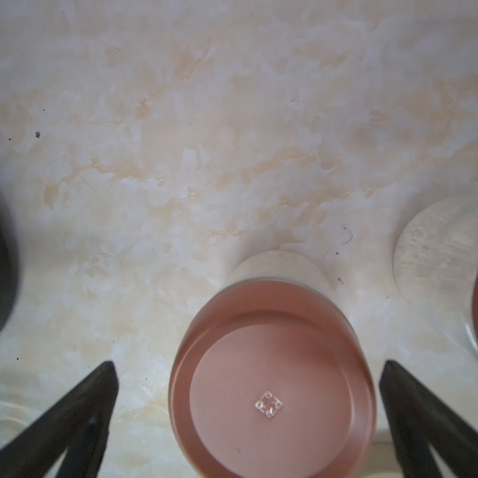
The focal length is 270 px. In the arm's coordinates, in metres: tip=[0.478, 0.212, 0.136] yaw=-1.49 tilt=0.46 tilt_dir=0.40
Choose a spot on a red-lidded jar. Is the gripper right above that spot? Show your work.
Red-lidded jar: at (271, 380)
Spot straight below the gripper: (251, 375)
Offset right in the image ≈ 0.007 m
Offset up in the image ≈ -0.002 m
Image right, in the arm's axes = (cos(yaw), sin(yaw)) = (cos(-1.49), sin(-1.49)) = (0.081, -0.997)
Image up, in the arm's axes = (-sin(yaw), cos(yaw)) = (0.997, 0.081)
Move = offset right × image right + offset up × image up = 0.007 × (0.081, -0.997) + (-0.002) × (0.997, 0.081) = (-0.001, -0.007) m
Target = tip + move = (0.478, 0.212) + (-0.001, -0.007) = (0.477, 0.205) m
Length of the move = √((-0.001)² + (-0.007)²) = 0.007 m
Lined up (within 0.02 m)? 0.007 < 0.02, so yes
